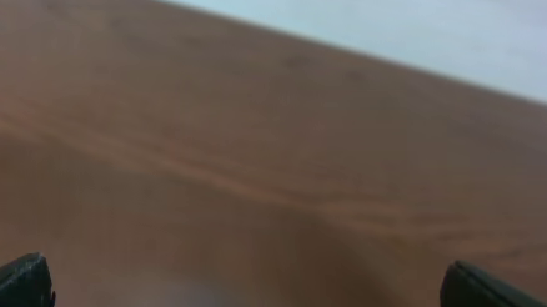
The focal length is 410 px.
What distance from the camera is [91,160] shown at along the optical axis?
1.119ft

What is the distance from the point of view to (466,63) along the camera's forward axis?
0.65 m

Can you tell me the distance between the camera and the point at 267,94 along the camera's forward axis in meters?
0.48

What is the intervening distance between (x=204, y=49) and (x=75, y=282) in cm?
34.8

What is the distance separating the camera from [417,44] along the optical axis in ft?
2.09

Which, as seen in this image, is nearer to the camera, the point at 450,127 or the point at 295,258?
the point at 295,258

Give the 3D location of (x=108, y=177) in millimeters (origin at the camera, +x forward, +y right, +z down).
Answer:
(332, -139, 21)

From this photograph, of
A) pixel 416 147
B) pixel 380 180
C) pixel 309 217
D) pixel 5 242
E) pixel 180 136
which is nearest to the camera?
pixel 5 242

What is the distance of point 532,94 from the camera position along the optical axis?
2.174 feet

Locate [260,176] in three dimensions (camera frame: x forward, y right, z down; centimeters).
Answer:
(37.8, -1.3, 2.1)

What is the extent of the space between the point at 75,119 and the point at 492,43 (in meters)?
0.59

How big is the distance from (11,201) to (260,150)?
0.22 m

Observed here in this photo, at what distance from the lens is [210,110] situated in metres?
0.43

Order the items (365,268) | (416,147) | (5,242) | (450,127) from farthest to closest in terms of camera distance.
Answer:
(450,127), (416,147), (365,268), (5,242)

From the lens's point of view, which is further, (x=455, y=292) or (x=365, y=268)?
(x=365, y=268)

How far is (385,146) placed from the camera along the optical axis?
46.2cm

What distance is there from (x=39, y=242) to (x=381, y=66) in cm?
50.3

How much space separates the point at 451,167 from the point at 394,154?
6.6cm

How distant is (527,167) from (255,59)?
0.36 metres

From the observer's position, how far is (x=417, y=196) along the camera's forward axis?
0.41 meters

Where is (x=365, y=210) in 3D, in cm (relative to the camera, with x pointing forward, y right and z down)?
(38.1, 8.3, 5.2)

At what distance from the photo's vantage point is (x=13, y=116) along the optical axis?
0.35m
